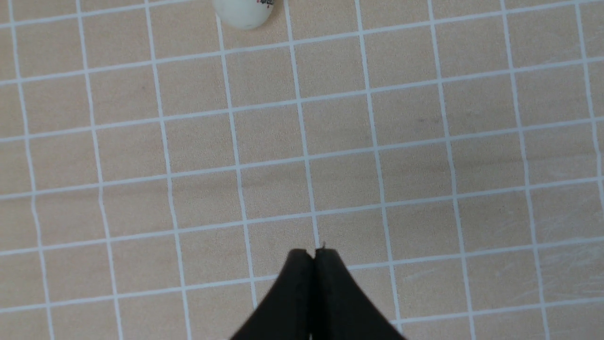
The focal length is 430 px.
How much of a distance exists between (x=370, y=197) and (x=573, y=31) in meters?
0.174

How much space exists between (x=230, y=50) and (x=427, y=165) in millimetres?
156

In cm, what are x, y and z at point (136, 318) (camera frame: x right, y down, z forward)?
(-11.5, 9.8, 29.4)

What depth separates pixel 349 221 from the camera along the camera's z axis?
0.290m

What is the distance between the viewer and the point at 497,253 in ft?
0.939

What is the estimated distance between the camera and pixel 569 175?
28.4 cm

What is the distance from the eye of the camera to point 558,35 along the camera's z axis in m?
0.286

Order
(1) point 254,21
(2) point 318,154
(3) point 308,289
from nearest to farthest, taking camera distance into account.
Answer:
1. (3) point 308,289
2. (1) point 254,21
3. (2) point 318,154

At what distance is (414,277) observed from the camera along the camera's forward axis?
0.288 m

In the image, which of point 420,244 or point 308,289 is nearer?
point 308,289

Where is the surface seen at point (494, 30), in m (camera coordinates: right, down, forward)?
(0.128, -0.097, 0.287)

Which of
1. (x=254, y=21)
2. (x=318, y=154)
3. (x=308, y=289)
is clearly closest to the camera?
(x=308, y=289)

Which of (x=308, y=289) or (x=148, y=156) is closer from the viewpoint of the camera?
(x=308, y=289)

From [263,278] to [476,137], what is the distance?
17.3 centimetres

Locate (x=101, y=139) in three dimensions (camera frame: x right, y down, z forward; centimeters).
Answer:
(-14.0, -2.5, 29.6)

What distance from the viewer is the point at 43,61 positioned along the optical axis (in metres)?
0.298

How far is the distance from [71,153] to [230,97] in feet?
0.384

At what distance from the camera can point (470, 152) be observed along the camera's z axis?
287 millimetres

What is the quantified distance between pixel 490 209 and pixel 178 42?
0.788ft

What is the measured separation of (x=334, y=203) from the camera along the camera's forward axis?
29.0 centimetres

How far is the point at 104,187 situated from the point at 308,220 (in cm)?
14.2

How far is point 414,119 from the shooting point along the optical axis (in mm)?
289
